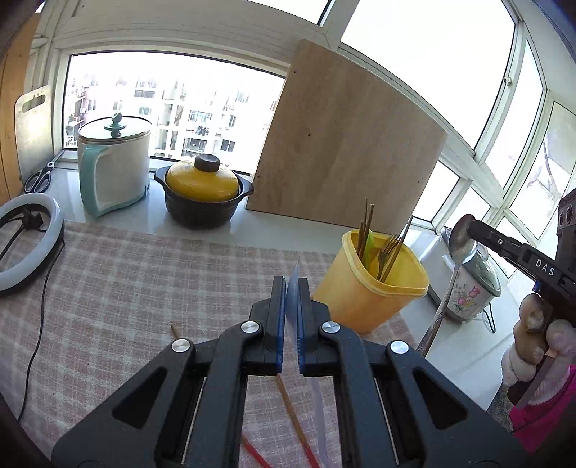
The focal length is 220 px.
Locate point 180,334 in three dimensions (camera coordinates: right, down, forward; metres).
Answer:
(-0.139, 0.138, 0.237)

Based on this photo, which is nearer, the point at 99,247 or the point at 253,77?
the point at 99,247

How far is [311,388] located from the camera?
0.782 feet

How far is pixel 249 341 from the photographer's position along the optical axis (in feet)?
0.237

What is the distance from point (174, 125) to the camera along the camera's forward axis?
47.6 centimetres

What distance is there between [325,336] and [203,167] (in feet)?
1.214

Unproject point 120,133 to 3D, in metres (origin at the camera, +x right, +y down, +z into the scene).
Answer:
(-0.304, -0.170, 0.289)

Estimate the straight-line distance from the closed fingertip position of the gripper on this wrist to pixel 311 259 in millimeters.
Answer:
330

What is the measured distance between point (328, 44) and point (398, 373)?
55.8 cm

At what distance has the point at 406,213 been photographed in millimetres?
684

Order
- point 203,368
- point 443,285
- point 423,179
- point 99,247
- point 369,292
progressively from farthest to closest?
point 423,179
point 443,285
point 99,247
point 369,292
point 203,368

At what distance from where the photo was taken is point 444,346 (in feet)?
1.206

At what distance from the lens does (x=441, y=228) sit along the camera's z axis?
948mm

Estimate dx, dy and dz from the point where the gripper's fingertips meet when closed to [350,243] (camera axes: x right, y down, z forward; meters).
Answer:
(0.080, -0.013, 0.152)

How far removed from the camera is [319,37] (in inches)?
13.92

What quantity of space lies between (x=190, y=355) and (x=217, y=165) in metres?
0.373

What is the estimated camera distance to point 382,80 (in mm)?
418

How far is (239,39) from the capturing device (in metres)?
0.326

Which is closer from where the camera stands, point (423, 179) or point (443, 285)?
point (443, 285)

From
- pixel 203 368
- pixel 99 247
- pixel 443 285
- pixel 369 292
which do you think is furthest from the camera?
pixel 443 285

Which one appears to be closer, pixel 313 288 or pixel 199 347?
pixel 199 347

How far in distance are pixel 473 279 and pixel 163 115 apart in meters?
0.865

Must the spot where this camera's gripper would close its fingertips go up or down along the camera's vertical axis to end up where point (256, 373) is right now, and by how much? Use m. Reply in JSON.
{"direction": "down", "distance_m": 0.017}

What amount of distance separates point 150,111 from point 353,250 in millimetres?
562

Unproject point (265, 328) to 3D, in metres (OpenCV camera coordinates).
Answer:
(-0.009, 0.039, 0.080)

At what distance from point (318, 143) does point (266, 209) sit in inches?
7.78

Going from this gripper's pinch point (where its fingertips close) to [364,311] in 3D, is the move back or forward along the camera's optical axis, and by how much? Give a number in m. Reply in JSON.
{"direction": "forward", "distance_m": 0.144}
